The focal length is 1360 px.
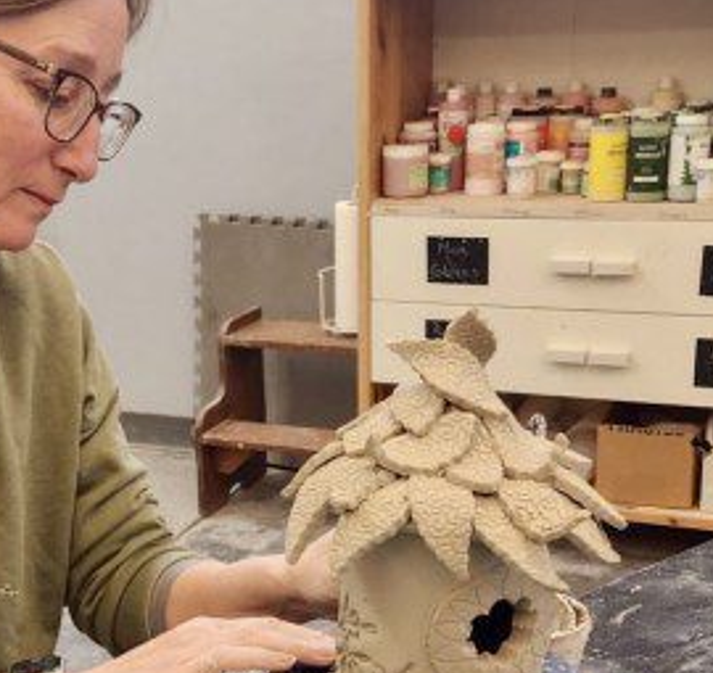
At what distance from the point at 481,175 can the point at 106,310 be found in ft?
4.52

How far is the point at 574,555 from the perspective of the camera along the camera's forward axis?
3.11 m

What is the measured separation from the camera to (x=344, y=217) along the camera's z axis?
10.7ft

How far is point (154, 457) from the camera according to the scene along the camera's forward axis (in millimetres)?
4030

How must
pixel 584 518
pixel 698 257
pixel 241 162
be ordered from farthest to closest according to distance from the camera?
pixel 241 162, pixel 698 257, pixel 584 518

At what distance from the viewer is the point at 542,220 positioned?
9.90ft

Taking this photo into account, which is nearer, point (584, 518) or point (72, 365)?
point (584, 518)

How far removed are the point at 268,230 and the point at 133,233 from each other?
0.45 m

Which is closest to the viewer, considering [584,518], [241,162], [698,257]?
[584,518]

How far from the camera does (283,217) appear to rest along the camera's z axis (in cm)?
377

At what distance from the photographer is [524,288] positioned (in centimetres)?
306

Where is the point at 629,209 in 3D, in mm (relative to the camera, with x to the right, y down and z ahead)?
(565, -260, 2980)

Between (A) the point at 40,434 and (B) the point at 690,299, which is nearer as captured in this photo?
(A) the point at 40,434

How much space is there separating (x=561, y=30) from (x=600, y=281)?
0.72 meters

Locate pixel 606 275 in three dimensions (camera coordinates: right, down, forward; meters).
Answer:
(0.52, -0.12, 2.99)

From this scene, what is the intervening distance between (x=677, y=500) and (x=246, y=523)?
1.05 m

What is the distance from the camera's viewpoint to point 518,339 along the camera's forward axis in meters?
3.09

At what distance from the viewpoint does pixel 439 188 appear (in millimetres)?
3244

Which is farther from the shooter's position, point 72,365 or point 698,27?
point 698,27

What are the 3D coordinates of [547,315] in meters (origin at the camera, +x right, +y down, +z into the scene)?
(0.41, -0.04, 3.06)

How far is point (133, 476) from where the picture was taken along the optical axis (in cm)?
143

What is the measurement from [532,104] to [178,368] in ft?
4.35

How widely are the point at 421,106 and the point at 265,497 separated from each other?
3.59 feet
